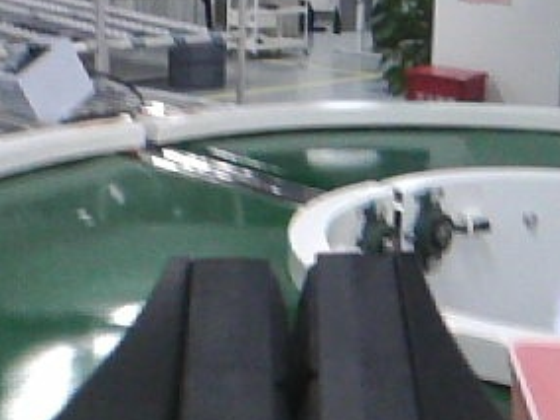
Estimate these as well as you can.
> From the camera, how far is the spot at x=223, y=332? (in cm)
10.5
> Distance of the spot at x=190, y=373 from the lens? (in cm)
9.9
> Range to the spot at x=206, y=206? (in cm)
118.0
